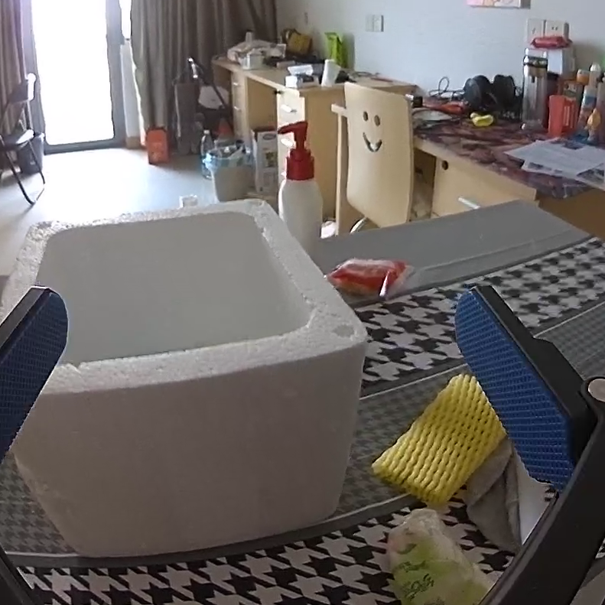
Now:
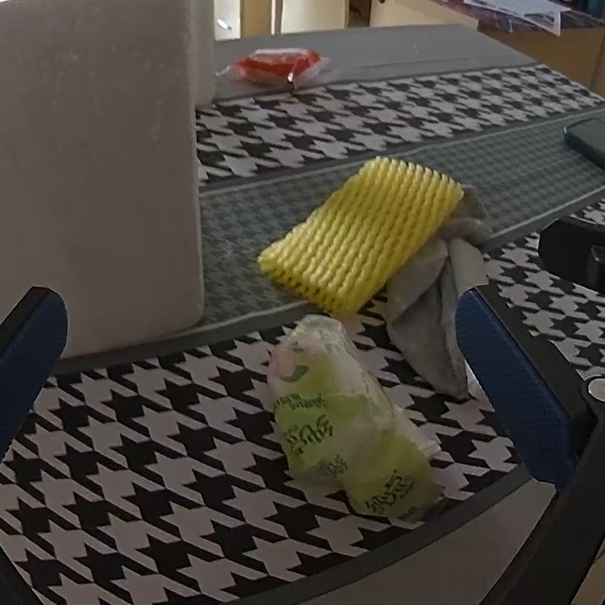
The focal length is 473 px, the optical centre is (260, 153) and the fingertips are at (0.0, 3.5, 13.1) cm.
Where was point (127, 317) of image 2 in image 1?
[284, 517]
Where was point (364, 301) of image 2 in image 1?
[452, 493]
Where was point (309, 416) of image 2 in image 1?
[417, 575]
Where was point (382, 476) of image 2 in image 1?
out of view
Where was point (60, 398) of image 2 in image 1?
[230, 571]
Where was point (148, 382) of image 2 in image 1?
[298, 557]
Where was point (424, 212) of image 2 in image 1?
[495, 428]
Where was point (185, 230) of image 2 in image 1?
[337, 469]
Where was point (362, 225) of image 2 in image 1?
[451, 438]
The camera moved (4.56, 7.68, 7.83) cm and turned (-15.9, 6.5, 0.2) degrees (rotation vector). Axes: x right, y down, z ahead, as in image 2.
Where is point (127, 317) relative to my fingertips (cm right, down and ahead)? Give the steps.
Same point in image 1: (284, 517)
Lens distortion: too large to triangulate
Depth by eye ≈ 18.9 cm
Right of the camera ≈ -5.7 cm
Down from the camera ≈ 7.1 cm
Offset = (right, down, depth) − fingertips = (-5.7, 7.1, 18.9) − (0.0, 3.5, 13.1) = (-5.7, 3.6, 5.8) cm
Is that point where the fingertips would close? no
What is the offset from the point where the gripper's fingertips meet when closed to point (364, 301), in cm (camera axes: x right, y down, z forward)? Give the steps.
Same point in image 1: (452, 493)
Lens distortion: too large to triangulate
Depth by eye ≈ 20.8 cm
Right of the camera ≈ 4.8 cm
Down from the camera ≈ 6.9 cm
Offset = (right, down, depth) − fingertips = (4.8, 6.9, 20.8) − (0.0, 3.5, 13.1) = (4.8, 3.4, 7.7) cm
Is that point where the fingertips would close? no
